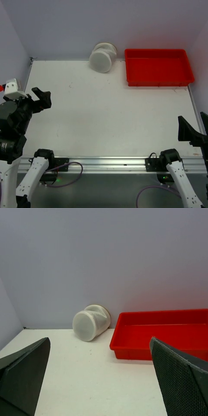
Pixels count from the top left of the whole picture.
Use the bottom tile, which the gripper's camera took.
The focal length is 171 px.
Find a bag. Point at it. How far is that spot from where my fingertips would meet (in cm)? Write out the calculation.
Where the fingertips would meet: pixel (98, 335), depth ≈ 14.9 cm
Bag: pixel (90, 323), depth ≈ 84.9 cm
Forward = object depth - fingertip depth = 84.9 - 14.9 = 70.0 cm
Right of the fingertips ≈ -4.5 cm
Down from the fingertips ≈ 2.3 cm
Distance = √(forward² + right² + down²) = √(70.0² + (-4.5)² + 2.3²) = 70.2 cm
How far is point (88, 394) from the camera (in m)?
0.612
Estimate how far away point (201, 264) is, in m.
0.717
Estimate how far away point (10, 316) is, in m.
1.114
